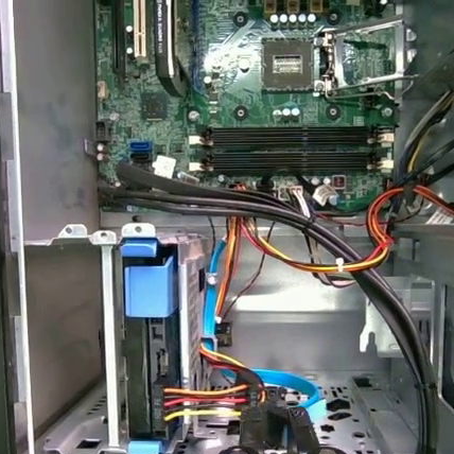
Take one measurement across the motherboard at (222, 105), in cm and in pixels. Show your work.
Real size: about 24.4 cm
Endpoints: (98, 105), (395, 105)
Size in the image = 395 - 98 = 297 px
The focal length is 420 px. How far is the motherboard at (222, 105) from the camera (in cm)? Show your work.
Depth = focal length * real size / size in the image = 420 * 24.4 / 297 = 34.5 cm
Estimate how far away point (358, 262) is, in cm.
26.4
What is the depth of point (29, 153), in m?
0.256
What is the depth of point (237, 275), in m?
0.371
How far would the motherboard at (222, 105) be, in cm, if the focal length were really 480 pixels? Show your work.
Depth = focal length * real size / size in the image = 480 * 24.4 / 297 = 39.4 cm
